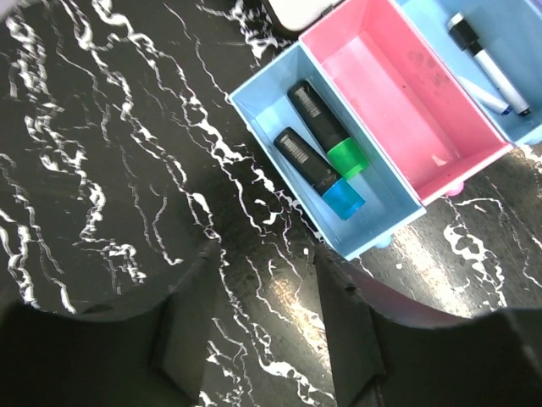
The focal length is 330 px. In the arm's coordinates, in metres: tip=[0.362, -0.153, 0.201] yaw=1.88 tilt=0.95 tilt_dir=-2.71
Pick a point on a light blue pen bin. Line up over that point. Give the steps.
Light blue pen bin: at (260, 101)
Where the gripper would land: (301, 239)
Error right in the picture: about -0.037 m
Error up in the picture: about 0.131 m
Picture right, in the arm's axes = (cos(yaw), sin(yaw)) = (cos(1.88), sin(1.88)) = (-0.304, 0.953)
Picture up, in the arm's axes = (-sin(yaw), cos(yaw)) = (-0.953, -0.304)
Move = error right * picture right + error up * picture up = -0.037 * (-0.304, 0.953) + 0.131 * (-0.953, -0.304) = (-0.114, -0.075) m
Target = tip + move = (0.362, -0.153) + (-0.114, -0.075) = (0.248, -0.228) m
Length of the move = sqrt((-0.114)^2 + (-0.075)^2) = 0.136 m
Lined up to begin with (within 0.02 m)? 0.136 >= 0.02, so no
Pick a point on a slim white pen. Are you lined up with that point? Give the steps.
Slim white pen: at (466, 37)
Where the gripper would land: (301, 239)
Error right in the picture: about 0.153 m
Error up in the picture: about 0.185 m
Picture right, in the arm's axes = (cos(yaw), sin(yaw)) = (cos(1.88), sin(1.88)) = (-0.304, 0.953)
Picture up, in the arm's axes = (-sin(yaw), cos(yaw)) = (-0.953, -0.304)
Move = error right * picture right + error up * picture up = 0.153 * (-0.304, 0.953) + 0.185 * (-0.953, -0.304) = (-0.223, 0.090) m
Target = tip + move = (0.362, -0.153) + (-0.223, 0.090) = (0.139, -0.063) m
Length of the move = sqrt((-0.223)^2 + 0.090^2) = 0.240 m
Lined up (within 0.02 m)? 0.240 >= 0.02, so no
